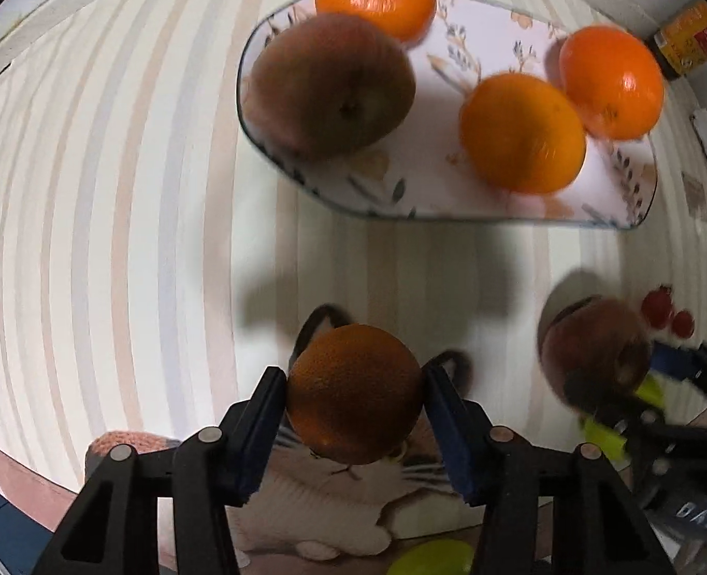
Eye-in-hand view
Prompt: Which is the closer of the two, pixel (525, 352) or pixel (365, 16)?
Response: pixel (365, 16)

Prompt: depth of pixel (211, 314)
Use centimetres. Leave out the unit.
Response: 14.7

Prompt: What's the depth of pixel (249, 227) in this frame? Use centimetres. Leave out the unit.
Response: 14.8

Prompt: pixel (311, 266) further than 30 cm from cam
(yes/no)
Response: no

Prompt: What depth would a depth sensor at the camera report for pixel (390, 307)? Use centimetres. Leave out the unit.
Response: 15.3

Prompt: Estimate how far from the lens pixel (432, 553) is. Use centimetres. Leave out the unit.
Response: 13.0

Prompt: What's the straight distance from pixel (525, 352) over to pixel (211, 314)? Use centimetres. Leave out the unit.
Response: 16.9

